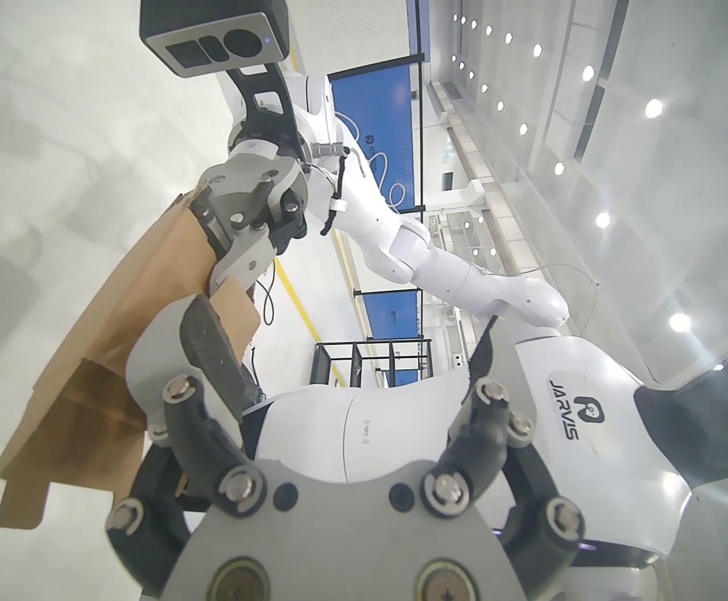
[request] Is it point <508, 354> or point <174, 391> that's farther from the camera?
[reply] Point <508, 354>
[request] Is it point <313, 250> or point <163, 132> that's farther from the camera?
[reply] Point <313, 250>
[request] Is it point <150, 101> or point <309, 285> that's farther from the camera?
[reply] Point <309, 285>
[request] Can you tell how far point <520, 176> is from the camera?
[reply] 496.1 centimetres
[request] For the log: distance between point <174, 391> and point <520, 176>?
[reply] 637.5 centimetres
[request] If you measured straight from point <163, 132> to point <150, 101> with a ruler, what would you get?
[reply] 3.8 centimetres
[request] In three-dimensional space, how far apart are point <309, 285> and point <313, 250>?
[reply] 42.6 centimetres
